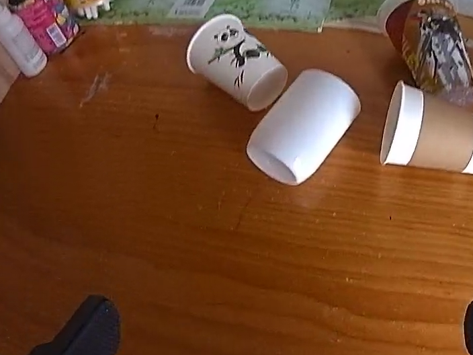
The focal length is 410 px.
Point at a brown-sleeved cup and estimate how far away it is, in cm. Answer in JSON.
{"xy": [435, 136], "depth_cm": 31.6}
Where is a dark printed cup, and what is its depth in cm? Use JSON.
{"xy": [429, 42], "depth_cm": 35.2}
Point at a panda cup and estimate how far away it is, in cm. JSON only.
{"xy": [238, 59], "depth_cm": 37.4}
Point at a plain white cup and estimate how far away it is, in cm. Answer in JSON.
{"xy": [304, 134], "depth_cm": 33.2}
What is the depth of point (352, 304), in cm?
31.2
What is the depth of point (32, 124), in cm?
45.5
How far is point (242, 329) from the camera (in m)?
0.312
